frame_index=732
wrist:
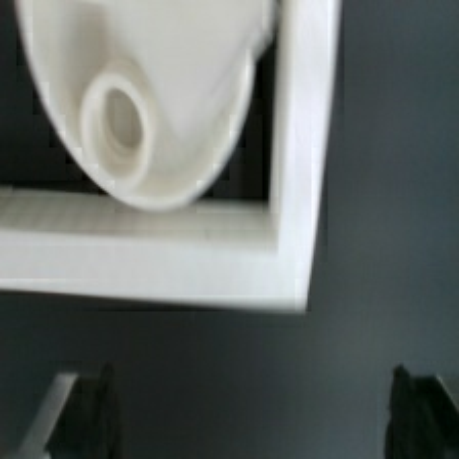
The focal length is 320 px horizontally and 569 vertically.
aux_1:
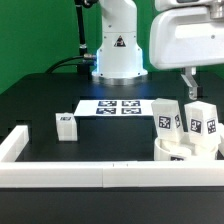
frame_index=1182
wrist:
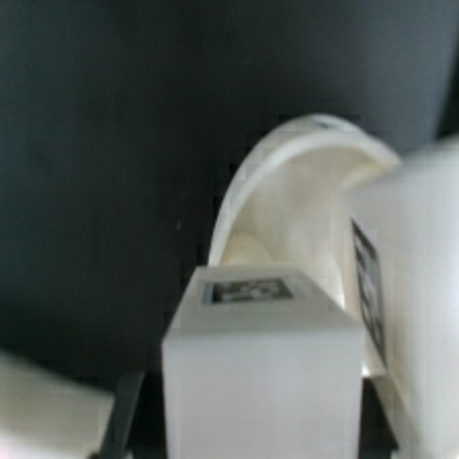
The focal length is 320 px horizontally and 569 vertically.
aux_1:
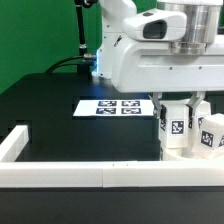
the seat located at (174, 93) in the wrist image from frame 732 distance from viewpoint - 167 mm.
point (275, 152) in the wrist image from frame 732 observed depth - 183 mm.
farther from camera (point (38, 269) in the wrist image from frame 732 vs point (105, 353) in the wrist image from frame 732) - Point (105, 353) in the wrist image from frame 732.
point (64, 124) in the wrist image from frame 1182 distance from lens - 152 mm.
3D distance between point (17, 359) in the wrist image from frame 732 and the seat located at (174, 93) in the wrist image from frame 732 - 154 mm.
